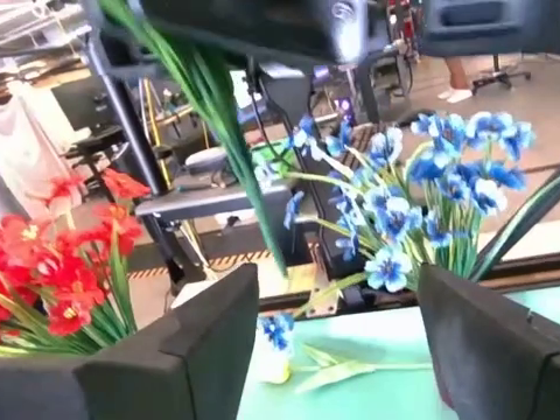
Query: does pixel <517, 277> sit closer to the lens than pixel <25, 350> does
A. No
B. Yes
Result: A
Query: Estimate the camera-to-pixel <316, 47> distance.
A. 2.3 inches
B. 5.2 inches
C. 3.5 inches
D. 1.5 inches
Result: B
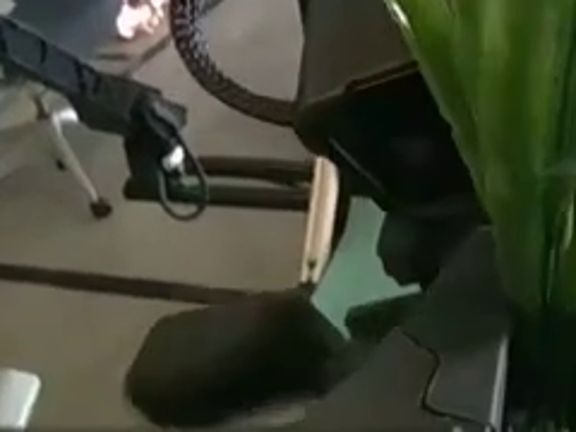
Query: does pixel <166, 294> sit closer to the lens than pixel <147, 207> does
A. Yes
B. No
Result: A
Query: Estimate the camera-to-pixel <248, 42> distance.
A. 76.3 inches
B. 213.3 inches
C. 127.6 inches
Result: C
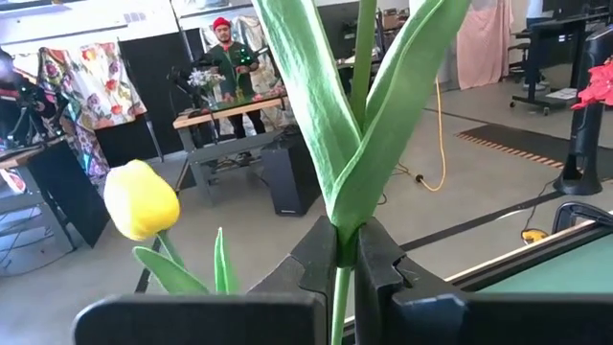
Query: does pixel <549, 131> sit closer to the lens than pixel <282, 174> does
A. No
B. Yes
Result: A
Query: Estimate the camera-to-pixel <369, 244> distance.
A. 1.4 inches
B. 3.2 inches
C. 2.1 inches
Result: B
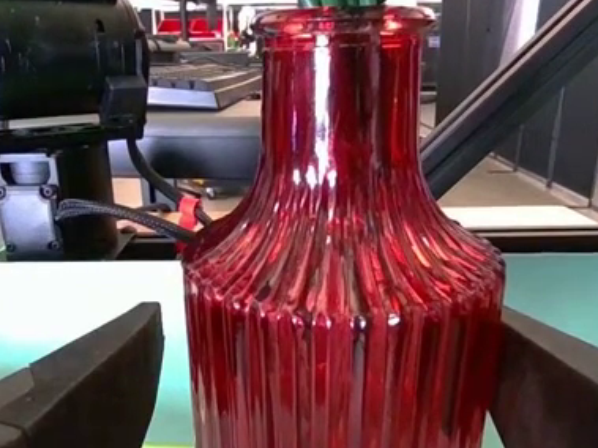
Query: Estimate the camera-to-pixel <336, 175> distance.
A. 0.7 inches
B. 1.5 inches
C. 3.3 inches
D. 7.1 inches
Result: C
